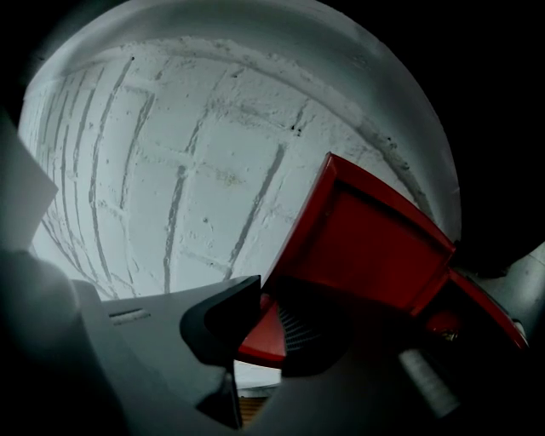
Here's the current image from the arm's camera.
What's the distance from my viewpoint to the point at (278, 119)? Use cm. Tell me briefly.
8.0 cm from the camera.
The point at (180, 147) and the point at (245, 251): which of them is farther from the lens? Answer in a sentence.
The point at (245, 251) is the farther one.
depth from camera for the point at (365, 109)
Use cm. Tell me briefly.
Looks like 7.1 cm.
How far away from the viewer does the point at (286, 212) sit? Use cm. Tell me briefly.
Estimated at 10.7 cm.
